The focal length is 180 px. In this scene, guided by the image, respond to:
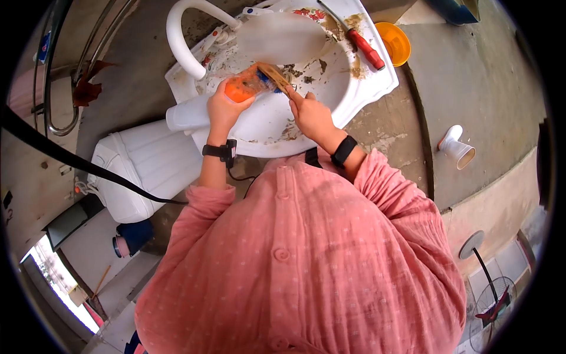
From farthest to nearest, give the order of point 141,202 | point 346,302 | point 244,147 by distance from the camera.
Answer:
point 141,202, point 244,147, point 346,302

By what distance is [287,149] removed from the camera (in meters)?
0.48

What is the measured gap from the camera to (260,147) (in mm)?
498

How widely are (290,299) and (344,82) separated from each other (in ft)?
1.48

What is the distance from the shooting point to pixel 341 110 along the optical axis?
41.5cm

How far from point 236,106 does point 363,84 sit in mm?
304

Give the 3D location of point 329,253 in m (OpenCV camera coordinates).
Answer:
(0.053, 0.087, 0.159)

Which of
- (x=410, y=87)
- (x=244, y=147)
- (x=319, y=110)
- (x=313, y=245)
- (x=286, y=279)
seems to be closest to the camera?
(x=286, y=279)

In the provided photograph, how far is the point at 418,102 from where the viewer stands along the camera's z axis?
2.823 feet

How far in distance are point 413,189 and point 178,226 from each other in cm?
43.1

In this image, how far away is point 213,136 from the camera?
14.18 inches

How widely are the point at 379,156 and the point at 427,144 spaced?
1087 millimetres

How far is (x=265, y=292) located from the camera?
13.9cm

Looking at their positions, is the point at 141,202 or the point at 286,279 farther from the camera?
the point at 141,202

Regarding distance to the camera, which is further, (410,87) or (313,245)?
(410,87)

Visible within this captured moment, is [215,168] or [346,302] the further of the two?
[215,168]

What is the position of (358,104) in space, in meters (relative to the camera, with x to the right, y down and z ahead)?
(0.205, -0.151, 0.396)

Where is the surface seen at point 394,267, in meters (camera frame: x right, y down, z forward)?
(0.114, 0.098, 0.126)

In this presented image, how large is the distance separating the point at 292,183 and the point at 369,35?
401 millimetres

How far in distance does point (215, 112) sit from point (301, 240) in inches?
11.78

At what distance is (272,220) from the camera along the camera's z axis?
0.683 feet

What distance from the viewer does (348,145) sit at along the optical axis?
12.13 inches

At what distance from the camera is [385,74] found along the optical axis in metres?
0.34
